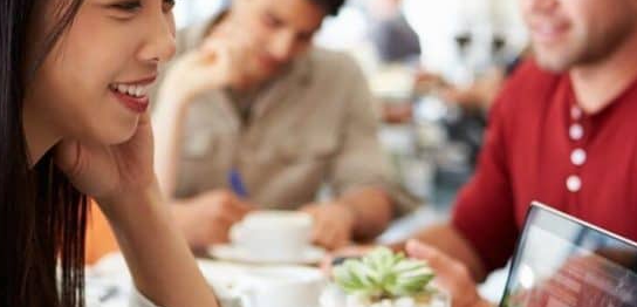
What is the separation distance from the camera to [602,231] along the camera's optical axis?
1022 millimetres

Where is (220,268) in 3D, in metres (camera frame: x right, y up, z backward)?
(-0.15, -0.18, -2.09)

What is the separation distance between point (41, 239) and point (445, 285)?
557 millimetres

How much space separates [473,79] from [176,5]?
20.0ft

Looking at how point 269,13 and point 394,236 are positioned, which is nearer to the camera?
point 269,13

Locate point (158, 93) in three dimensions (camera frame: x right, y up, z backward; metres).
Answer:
(-0.35, 0.13, -2.91)

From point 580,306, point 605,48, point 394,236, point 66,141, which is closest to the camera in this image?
point 580,306

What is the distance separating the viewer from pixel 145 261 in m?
1.42

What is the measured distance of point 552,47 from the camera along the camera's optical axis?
7.16 ft

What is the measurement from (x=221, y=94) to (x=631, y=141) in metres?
1.12

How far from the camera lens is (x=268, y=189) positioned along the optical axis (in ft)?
9.66

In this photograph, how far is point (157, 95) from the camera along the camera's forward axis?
9.71ft

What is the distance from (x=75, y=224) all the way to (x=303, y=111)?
1643 mm

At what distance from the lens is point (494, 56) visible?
7.32 m

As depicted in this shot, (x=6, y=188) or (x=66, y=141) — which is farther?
(x=66, y=141)

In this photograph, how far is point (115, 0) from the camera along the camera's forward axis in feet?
3.60

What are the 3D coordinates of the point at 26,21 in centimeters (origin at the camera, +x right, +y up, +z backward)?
(-23, 10, -106)

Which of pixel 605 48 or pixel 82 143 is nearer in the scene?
pixel 82 143

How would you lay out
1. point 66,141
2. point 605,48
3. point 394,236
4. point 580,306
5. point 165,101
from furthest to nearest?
point 394,236 > point 165,101 > point 605,48 > point 66,141 > point 580,306

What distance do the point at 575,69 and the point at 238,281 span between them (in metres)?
0.73

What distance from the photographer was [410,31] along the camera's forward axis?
8.47 metres

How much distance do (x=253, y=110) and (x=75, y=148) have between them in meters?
1.64

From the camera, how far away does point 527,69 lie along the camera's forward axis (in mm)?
2401
